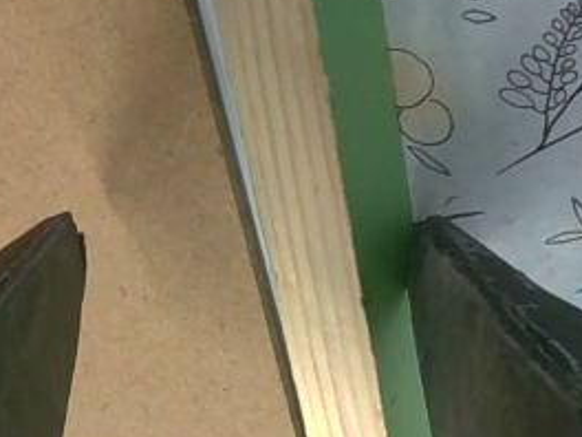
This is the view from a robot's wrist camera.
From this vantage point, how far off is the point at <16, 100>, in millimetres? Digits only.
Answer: 161
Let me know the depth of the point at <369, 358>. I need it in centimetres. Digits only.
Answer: 14.6
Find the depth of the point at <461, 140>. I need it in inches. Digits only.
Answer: 5.6
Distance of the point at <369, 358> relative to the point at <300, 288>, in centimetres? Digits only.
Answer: 1.5
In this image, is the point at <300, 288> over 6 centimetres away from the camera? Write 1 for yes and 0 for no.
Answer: 1
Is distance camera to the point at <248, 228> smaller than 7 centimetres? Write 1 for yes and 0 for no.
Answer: 0
